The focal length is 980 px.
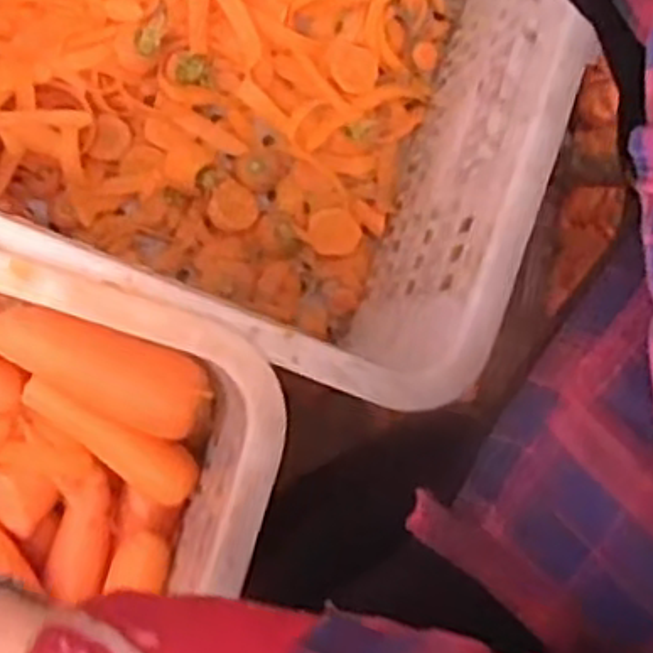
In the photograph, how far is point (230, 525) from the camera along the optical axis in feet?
1.497

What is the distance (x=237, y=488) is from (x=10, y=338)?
0.186 metres

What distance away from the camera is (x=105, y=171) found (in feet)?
2.295

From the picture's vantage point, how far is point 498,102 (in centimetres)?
56.0

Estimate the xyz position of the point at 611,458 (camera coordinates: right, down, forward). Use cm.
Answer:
(8.6, 3.8, 32.7)

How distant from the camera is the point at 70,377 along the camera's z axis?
56.3cm

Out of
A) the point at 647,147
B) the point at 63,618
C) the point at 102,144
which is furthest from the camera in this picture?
the point at 102,144

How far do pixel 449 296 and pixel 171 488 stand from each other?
0.672ft

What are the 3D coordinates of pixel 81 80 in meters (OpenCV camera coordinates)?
(-0.176, -0.176, 0.674)

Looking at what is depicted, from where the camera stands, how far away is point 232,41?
2.353 feet

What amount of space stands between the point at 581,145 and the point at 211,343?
0.408 m

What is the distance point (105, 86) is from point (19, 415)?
24.4 centimetres

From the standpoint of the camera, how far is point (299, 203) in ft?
2.426

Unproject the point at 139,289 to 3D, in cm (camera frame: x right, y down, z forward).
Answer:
(-8.7, -1.7, 45.2)

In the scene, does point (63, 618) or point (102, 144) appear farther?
point (102, 144)

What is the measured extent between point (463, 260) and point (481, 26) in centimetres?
22.2

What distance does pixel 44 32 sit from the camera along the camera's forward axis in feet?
2.245

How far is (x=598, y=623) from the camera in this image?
1.095 feet

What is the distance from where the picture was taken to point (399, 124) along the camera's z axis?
29.13 inches

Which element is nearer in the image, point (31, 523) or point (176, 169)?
point (31, 523)

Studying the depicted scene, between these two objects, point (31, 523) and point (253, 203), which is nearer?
point (31, 523)

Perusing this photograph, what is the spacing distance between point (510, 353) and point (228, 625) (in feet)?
1.519

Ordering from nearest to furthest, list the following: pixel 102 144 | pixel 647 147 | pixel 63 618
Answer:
pixel 647 147, pixel 63 618, pixel 102 144
